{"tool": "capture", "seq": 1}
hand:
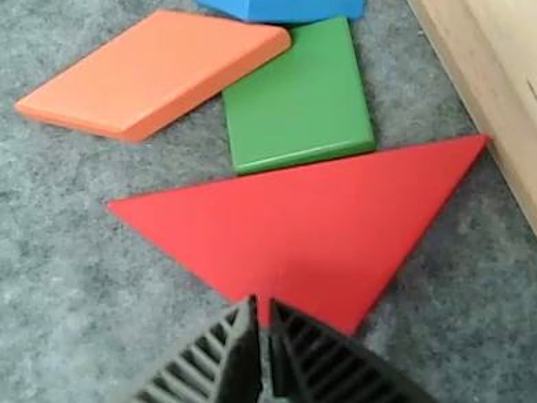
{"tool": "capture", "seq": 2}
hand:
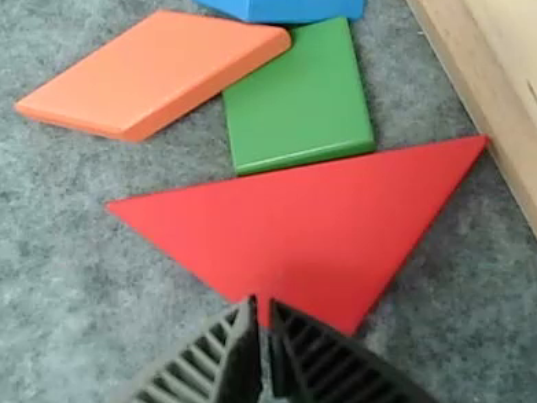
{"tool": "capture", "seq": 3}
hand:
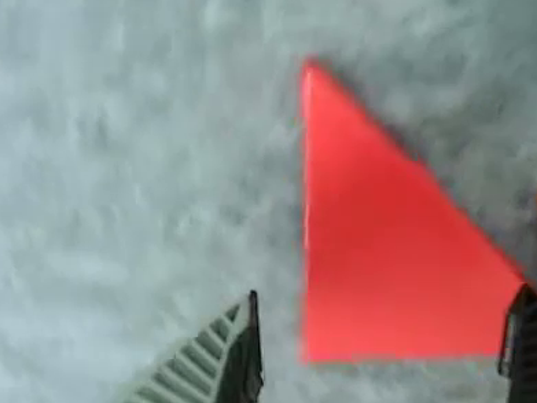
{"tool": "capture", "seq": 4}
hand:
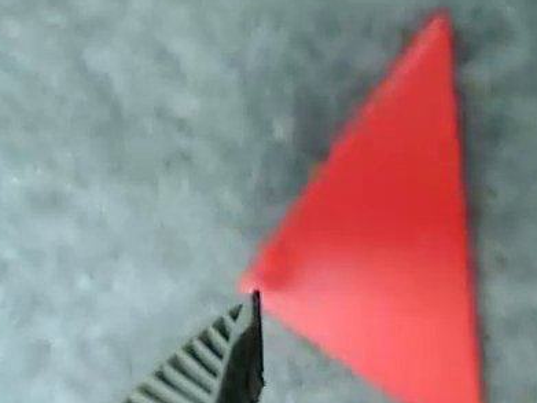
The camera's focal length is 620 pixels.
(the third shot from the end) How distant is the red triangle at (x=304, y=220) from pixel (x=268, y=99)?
About 3.5 centimeters.
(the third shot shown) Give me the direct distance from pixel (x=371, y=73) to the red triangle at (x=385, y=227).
About 3.3 centimeters.
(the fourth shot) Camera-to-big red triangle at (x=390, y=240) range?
About 13.4 centimeters.
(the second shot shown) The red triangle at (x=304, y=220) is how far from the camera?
About 15.1 centimeters.
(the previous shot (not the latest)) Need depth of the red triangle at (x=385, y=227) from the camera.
About 13.3 centimeters.
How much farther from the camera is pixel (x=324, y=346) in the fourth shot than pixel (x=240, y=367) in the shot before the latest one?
3.5 centimeters.
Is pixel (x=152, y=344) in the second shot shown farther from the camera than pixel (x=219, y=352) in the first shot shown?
Yes.
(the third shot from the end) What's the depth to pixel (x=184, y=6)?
About 18.5 centimeters.
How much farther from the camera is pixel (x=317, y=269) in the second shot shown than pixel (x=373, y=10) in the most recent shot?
2.8 centimeters.
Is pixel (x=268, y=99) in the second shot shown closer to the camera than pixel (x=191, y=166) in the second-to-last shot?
No.
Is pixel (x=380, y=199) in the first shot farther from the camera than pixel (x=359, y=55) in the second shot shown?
No.
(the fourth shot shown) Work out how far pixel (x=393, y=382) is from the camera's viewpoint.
About 14.5 centimeters.
